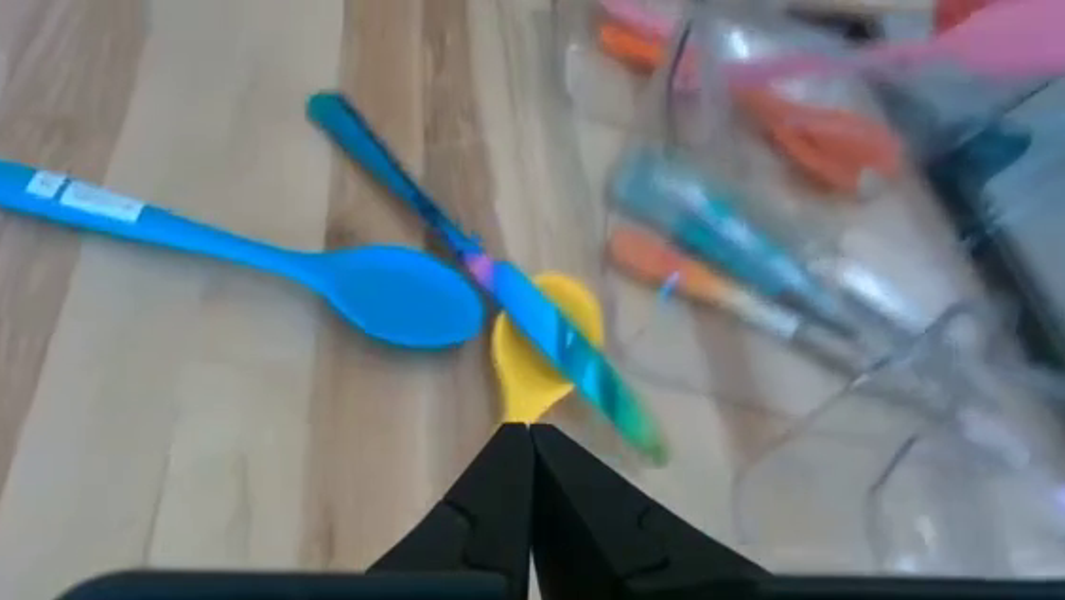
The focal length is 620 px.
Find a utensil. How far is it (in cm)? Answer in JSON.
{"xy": [536, 315], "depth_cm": 24.9}
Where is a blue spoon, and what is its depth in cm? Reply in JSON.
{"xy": [401, 296], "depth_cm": 24.3}
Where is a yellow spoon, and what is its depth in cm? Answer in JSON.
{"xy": [536, 387], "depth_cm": 24.1}
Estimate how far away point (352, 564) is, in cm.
20.1
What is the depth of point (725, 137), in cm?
38.0
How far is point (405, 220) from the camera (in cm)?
27.8
